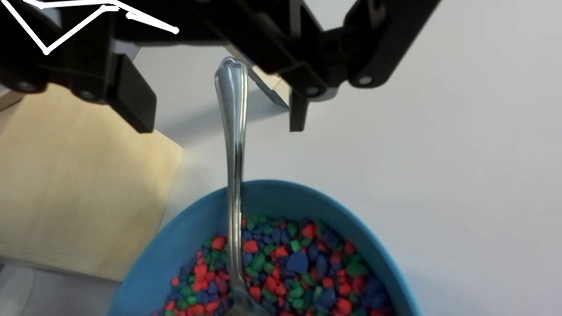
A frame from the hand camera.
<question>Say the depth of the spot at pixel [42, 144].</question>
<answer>About 23.7 cm from the camera.</answer>
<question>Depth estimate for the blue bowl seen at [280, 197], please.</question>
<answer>It's about 17.5 cm away.</answer>
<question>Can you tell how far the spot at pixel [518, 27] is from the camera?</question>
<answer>It's 21.2 cm away.</answer>
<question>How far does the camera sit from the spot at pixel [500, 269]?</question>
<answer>I'd say 15.4 cm.</answer>
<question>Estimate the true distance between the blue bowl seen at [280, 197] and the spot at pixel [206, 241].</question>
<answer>The distance is about 6.3 cm.</answer>
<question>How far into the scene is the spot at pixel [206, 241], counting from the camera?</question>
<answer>The depth is 20.4 cm.</answer>
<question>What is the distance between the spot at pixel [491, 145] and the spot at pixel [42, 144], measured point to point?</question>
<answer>Best guess: 29.9 cm.</answer>
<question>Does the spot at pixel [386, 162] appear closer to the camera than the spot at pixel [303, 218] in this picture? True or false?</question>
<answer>false</answer>
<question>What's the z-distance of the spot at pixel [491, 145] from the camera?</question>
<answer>I'd say 18.5 cm.</answer>
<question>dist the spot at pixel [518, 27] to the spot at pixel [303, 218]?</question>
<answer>The distance is about 19.0 cm.</answer>
